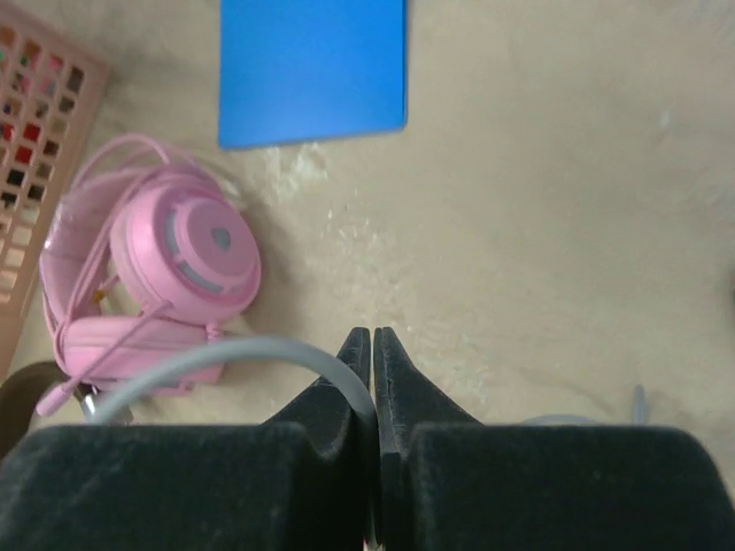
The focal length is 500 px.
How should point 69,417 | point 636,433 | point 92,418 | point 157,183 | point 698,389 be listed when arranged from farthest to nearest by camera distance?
point 69,417, point 92,418, point 157,183, point 698,389, point 636,433

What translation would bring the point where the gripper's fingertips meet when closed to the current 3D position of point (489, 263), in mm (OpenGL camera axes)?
(80, 26, -183)

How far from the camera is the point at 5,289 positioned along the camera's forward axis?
44.9 cm

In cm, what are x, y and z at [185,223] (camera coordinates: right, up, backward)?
(-11.5, 3.3, -31.7)

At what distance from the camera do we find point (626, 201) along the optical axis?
308 millimetres

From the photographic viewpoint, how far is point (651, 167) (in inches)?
12.01

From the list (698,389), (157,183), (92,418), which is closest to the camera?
(698,389)

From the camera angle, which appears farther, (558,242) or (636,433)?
(558,242)

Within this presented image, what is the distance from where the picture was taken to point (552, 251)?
0.319 meters

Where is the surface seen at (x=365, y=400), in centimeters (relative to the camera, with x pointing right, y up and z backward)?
(0.0, -2.2, -8.9)

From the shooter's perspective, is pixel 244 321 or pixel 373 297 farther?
pixel 244 321

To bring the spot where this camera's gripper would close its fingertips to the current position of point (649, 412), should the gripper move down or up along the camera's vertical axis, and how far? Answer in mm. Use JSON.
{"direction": "down", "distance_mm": 64}

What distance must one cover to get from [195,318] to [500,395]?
20.2cm

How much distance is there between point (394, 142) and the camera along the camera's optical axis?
36.6 centimetres

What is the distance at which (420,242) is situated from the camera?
350mm

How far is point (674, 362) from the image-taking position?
288mm

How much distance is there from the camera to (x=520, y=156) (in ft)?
1.095

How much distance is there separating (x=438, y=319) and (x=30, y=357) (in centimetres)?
38.5

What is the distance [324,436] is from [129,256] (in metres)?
0.273

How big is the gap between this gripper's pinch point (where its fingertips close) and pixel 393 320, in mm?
202

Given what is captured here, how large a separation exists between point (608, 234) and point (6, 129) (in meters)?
0.480

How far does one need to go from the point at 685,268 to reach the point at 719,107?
101 millimetres

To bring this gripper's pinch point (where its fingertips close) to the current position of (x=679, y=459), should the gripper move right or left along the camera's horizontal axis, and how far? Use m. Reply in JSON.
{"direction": "right", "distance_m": 0.019}

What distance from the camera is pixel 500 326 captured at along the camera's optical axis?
325 mm

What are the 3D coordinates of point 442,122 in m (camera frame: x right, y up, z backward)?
(0.054, 0.109, -0.355)

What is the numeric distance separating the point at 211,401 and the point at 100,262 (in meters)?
0.134
